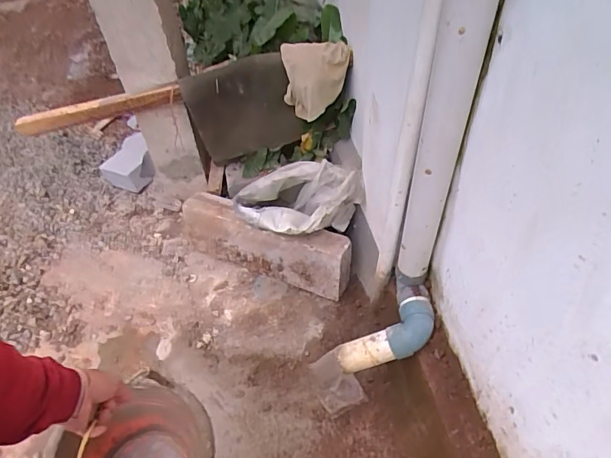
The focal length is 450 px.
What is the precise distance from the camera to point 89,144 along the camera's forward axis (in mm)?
2338

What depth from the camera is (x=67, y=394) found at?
1.835ft

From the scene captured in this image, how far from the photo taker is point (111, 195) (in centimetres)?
195.2

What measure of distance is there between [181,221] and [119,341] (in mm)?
514

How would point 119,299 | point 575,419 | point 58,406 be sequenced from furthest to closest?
point 119,299
point 575,419
point 58,406

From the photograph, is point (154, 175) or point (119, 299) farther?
point (154, 175)

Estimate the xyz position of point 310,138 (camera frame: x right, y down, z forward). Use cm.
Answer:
(1.7, -33.9, 170.0)

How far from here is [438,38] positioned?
2.237 ft

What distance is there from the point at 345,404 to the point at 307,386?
0.130 m

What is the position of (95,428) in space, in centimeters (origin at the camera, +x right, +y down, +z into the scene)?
(-31.0, 29.5, 66.7)

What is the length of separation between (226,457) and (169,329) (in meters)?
0.463

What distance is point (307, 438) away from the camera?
1.259m

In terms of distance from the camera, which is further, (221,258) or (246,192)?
(221,258)

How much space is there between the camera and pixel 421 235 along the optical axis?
40.68 inches

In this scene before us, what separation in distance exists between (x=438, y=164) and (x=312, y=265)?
2.102ft

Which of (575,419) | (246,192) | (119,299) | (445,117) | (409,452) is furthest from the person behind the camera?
(119,299)

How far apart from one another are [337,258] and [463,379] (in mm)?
506

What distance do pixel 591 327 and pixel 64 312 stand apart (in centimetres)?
156.7

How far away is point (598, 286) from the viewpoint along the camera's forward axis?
559 millimetres

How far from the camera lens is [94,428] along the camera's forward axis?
2.188 ft

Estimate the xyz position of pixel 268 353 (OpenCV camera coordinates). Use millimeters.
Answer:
(-114, 386, 1398)

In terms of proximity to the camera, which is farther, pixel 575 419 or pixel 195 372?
pixel 195 372

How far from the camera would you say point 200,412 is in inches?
34.80
